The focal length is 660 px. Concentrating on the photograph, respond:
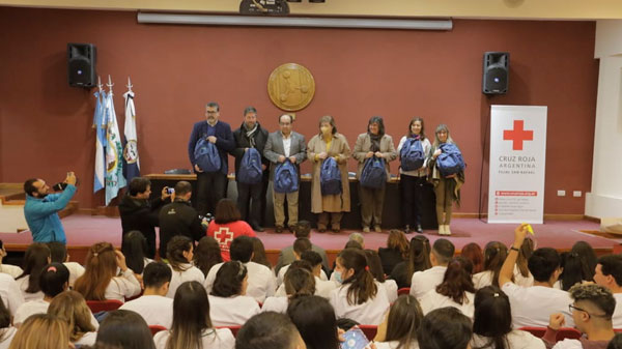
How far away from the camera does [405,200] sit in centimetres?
787

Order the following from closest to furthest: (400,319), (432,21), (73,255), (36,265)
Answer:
(400,319), (36,265), (73,255), (432,21)

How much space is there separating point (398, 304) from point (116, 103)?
23.9 ft

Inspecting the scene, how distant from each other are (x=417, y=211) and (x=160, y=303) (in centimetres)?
492

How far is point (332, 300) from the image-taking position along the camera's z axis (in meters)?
3.79

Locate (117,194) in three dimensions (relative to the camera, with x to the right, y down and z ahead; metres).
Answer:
(-2.68, 0.27, 9.10)

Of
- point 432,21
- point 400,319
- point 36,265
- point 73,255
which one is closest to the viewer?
point 400,319

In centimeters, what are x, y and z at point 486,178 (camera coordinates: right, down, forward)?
(257, 6, 961)

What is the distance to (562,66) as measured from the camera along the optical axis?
9516mm

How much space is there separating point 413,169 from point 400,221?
73cm

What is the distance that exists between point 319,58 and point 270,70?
28.6 inches

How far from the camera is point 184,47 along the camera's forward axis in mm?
9227

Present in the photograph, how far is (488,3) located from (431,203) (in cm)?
274

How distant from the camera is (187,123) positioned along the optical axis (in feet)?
30.6

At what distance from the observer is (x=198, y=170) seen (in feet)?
25.0

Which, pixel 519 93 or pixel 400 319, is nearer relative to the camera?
pixel 400 319

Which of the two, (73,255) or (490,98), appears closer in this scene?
(73,255)

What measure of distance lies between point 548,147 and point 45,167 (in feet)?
23.8

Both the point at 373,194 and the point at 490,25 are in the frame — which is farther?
the point at 490,25

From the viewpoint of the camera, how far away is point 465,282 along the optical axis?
377cm

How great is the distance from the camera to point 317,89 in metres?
9.36

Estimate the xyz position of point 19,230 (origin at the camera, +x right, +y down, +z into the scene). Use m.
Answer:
(-3.63, 0.70, 8.18)

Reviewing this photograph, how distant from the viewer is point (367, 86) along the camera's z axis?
9.40 m
